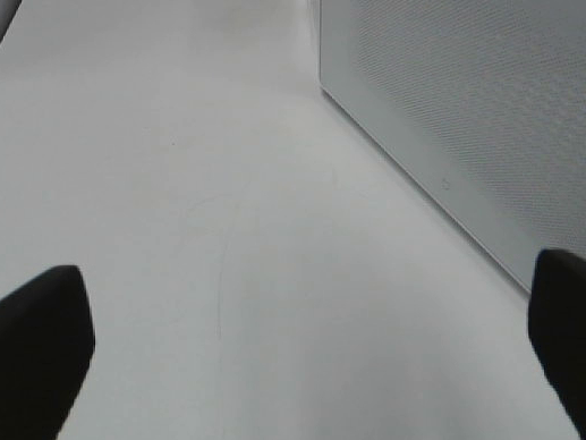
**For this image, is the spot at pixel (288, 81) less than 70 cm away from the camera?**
yes

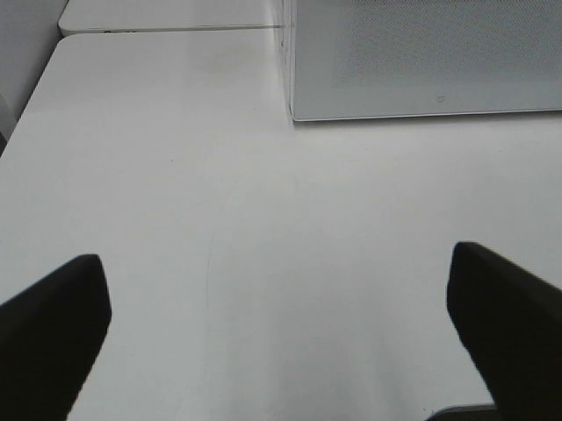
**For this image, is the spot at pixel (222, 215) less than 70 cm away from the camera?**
yes

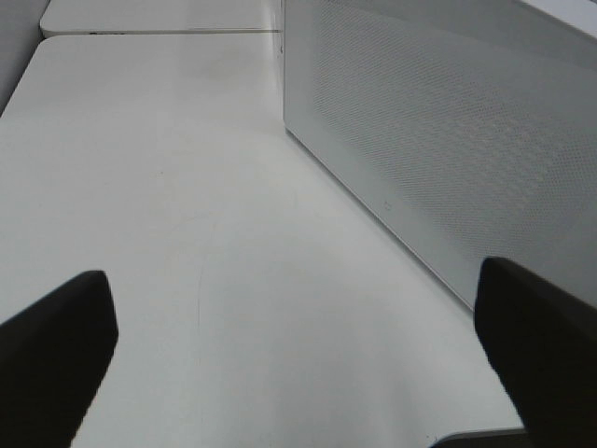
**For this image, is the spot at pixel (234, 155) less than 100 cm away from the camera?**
yes

